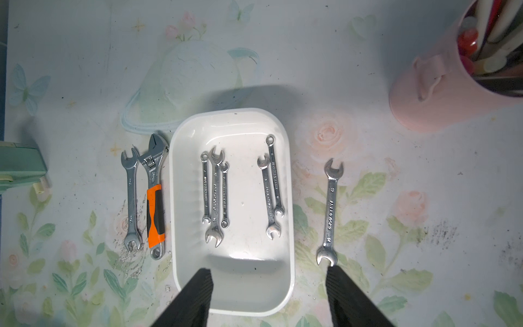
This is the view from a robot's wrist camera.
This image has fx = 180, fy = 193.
**gripper pushed 200 millimeters where it points... still short of the mid open-end wrench seen at <325, 252>?
(1) No (2) Yes**
1

**What distance is the big wrench seen at <151, 159> from the robot's fingertips?
(1) 210 millimeters (2) 91 millimeters (3) 138 millimeters (4) 320 millimeters**
4

**How far left or right of the fingertips is the large wrench seen at <129, 162>?
(1) right by 255 millimeters (2) left by 255 millimeters**
2

**Still short of the large wrench seen at <129, 162> after the jaws advance 200 millimeters straight ahead?
(1) No (2) Yes**
2

**Horizontal alignment with the mid open-end wrench seen at <325, 252> requires moving which way, left or right?
(1) right (2) left**
1

